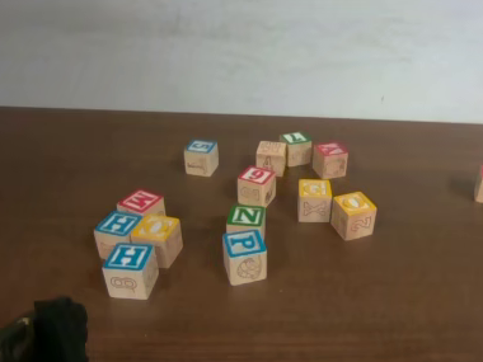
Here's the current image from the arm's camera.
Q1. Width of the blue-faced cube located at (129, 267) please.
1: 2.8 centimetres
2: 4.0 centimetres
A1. 2: 4.0 centimetres

